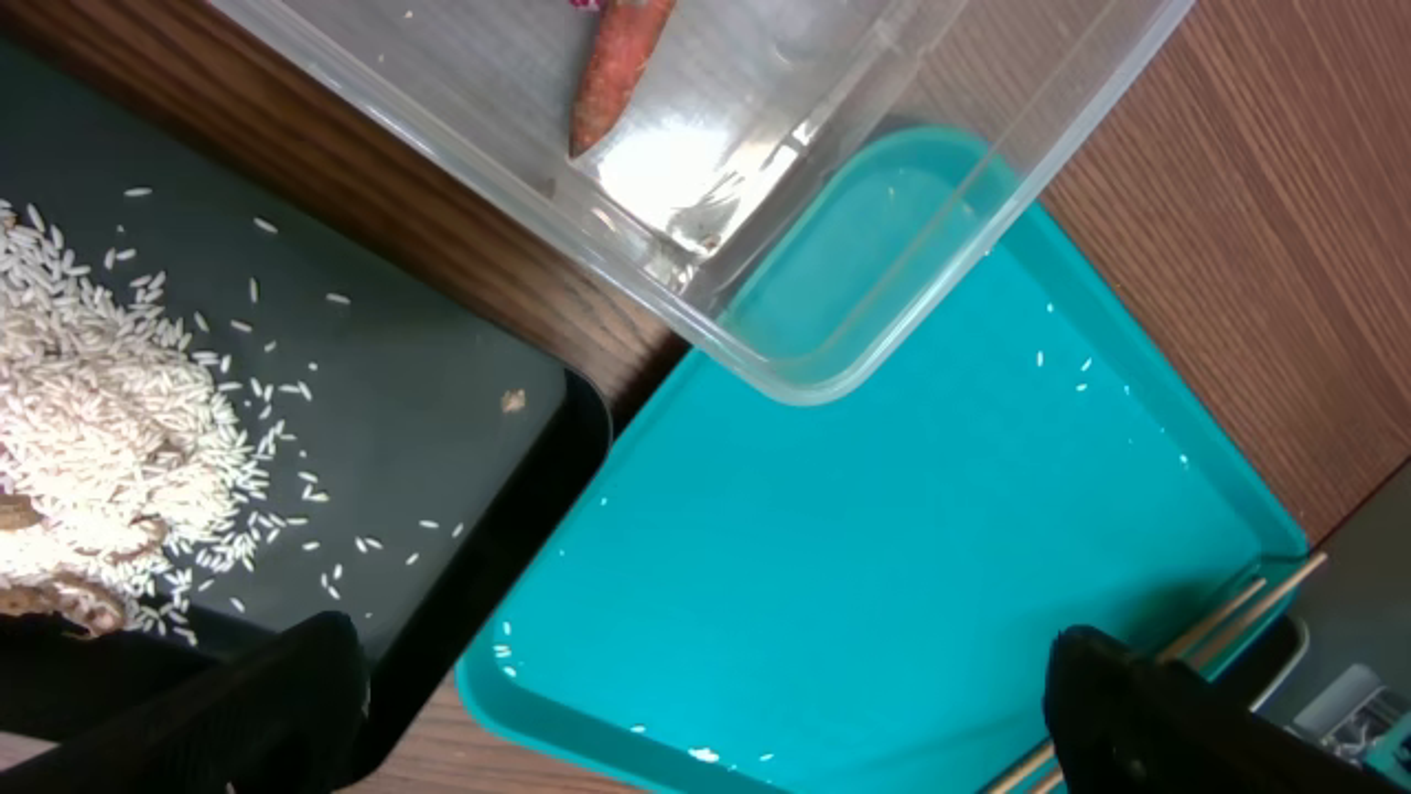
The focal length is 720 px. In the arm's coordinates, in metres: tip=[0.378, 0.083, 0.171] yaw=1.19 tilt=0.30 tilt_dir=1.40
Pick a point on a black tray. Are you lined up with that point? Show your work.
Black tray: pixel (424, 453)
Going straight down, the gripper lands at: (560, 309)
Error right in the image ~ -0.053 m
Error up in the image ~ -0.049 m
Image right, in the arm's axes = (cos(yaw), sin(yaw)) = (cos(1.19), sin(1.19)) = (0.372, 0.928)
Image up, in the arm's axes = (-sin(yaw), cos(yaw)) = (-0.928, 0.372)
Move = error right * image right + error up * image up = -0.053 * (0.372, 0.928) + (-0.049) * (-0.928, 0.372) = (0.026, -0.067) m
New position = tip + move = (0.378, 0.083) + (0.026, -0.067) = (0.404, 0.016) m
Distance to move = sqrt(0.026**2 + (-0.067)**2) = 0.072 m
Lined up (within 0.02 m)? 0.072 >= 0.02, so no
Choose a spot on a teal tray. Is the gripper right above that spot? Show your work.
Teal tray: pixel (810, 576)
Going straight down, the gripper lands at: (560, 309)
Error right in the image ~ 0.103 m
Error up in the image ~ -0.134 m
Image right, in the arm's axes = (cos(yaw), sin(yaw)) = (cos(1.19), sin(1.19)) = (0.372, 0.928)
Image up, in the arm's axes = (-sin(yaw), cos(yaw)) = (-0.928, 0.372)
Move = error right * image right + error up * image up = 0.103 * (0.372, 0.928) + (-0.134) * (-0.928, 0.372) = (0.163, 0.046) m
New position = tip + move = (0.378, 0.083) + (0.163, 0.046) = (0.541, 0.129) m
Distance to move = sqrt(0.163**2 + 0.046**2) = 0.169 m
Lined up (within 0.02 m)? 0.169 >= 0.02, so no
